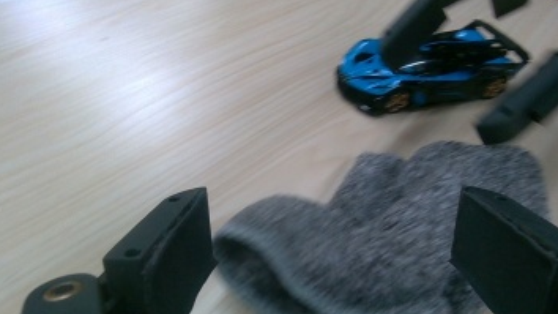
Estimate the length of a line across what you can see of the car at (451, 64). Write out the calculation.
Real size ≈ 15.2 cm
Endpoints: (337, 81), (527, 53)
Size in the image = √((527 − 337)² + (81 − 53)²) = 192 px
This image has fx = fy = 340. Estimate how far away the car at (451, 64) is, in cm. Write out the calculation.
Depth = focal length × real size / size in the image = 340 × 15.2 / 192 = 26.9 cm
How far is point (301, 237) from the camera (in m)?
0.147
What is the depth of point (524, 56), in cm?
26.6
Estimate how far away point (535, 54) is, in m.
0.339
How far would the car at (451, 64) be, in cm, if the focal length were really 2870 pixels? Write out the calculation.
Depth = focal length × real size / size in the image = 2870 × 15.2 / 192 = 227.2 cm
